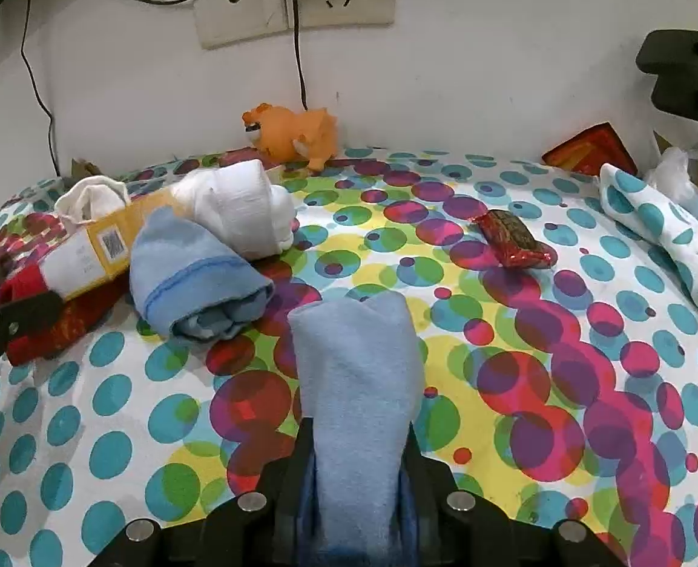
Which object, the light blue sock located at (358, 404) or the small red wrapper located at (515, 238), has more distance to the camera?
the small red wrapper
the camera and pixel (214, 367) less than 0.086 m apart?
nope
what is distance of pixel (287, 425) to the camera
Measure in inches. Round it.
5 in
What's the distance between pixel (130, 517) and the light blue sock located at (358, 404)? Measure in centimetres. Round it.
10 cm
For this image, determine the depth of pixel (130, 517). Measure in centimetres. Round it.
10 cm
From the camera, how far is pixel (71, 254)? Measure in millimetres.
148 mm
